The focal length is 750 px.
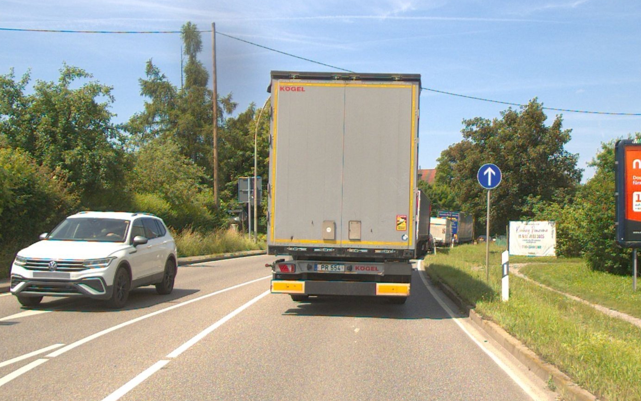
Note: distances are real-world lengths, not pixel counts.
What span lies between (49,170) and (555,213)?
24.5 m

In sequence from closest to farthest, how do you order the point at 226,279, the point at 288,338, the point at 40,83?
the point at 288,338 < the point at 226,279 < the point at 40,83

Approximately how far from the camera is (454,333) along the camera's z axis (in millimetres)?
11054

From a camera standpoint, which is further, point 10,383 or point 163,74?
point 163,74

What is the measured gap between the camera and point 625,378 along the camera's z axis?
660 centimetres

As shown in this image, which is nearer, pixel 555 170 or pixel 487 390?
pixel 487 390

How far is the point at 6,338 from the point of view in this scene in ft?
33.2

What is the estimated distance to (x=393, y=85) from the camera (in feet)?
41.2

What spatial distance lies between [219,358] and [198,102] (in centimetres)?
4227

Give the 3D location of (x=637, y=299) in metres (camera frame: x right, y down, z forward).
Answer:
(7.92, 2.36, 18.16)

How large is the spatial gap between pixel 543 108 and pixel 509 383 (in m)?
38.0

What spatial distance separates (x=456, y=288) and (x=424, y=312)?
2.98 m

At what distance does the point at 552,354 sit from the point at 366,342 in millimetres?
2668

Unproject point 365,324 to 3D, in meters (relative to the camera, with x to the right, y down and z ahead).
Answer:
(0.71, 1.88, 11.80)

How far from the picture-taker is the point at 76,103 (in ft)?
80.3

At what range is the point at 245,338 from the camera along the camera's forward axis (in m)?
9.98

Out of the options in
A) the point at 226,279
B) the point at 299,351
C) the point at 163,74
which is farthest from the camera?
the point at 163,74

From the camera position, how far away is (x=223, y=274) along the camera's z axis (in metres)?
22.8

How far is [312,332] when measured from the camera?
10.8 metres

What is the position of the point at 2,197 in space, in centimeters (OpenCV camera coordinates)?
(-769, -7, 1855)

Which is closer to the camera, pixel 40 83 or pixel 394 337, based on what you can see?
pixel 394 337

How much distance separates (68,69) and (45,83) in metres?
0.90

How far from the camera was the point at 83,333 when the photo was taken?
10.5 meters
